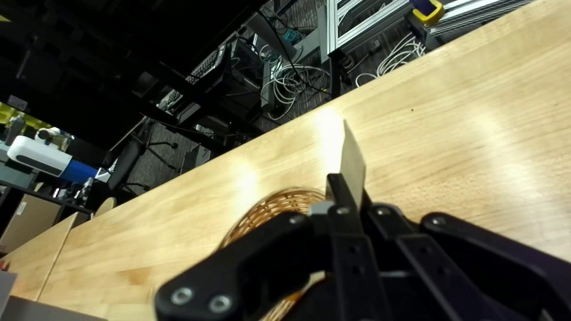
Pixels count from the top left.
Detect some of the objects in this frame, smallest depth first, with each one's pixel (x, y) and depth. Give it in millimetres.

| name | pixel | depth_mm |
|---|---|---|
| wicker basket | [299, 199] | 255 |
| white cable bundle | [408, 47] | 1644 |
| white cable bundle | [289, 82] | 2103 |
| cardboard box | [34, 216] | 2242 |
| black office chair | [126, 160] | 2628 |

